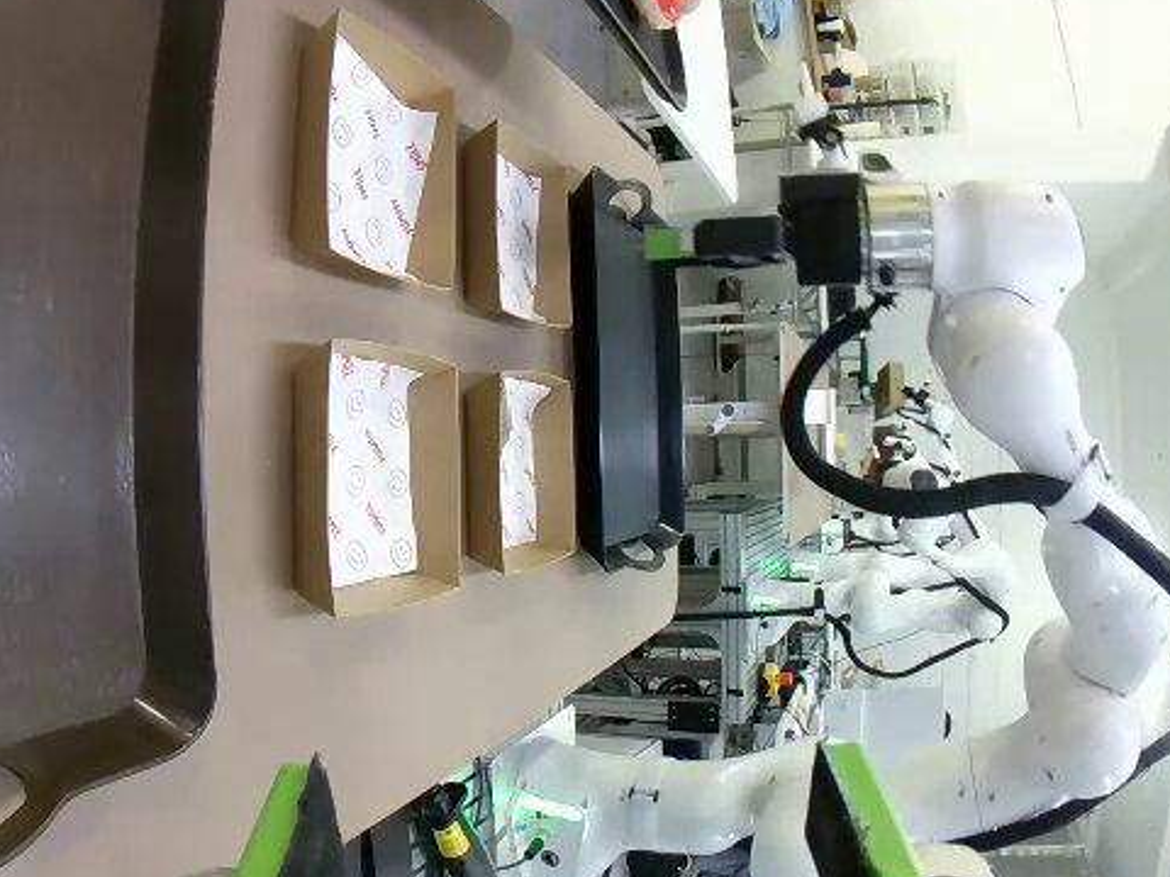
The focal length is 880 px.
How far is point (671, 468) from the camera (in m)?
1.048
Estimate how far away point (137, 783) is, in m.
0.340
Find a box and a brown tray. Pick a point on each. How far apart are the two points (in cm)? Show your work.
Box: pixel (432, 393), depth ≈ 56.2 cm
Brown tray: pixel (10, 45), depth ≈ 26.7 cm
Difference in the image plane ≈ 17.4 cm
Depth difference = 56.2 - 26.7 = 29.5 cm
Straight-line distance = sqrt(difference in the image plane^2 + depth difference^2) = sqrt(17.4^2 + 29.5^2) = 34.2 cm
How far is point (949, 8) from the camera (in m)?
3.967
